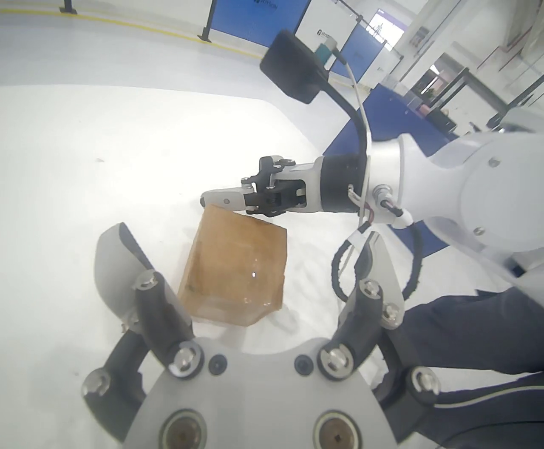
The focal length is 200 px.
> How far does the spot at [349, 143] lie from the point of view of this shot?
about 20.8 in
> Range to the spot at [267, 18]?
about 100.8 in
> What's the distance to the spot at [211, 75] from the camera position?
about 79.3 in
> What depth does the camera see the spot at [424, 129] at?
about 17.1 in
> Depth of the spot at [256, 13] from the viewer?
about 96.1 in
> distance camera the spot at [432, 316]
about 27.2 in
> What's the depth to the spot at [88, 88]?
about 12.2 in
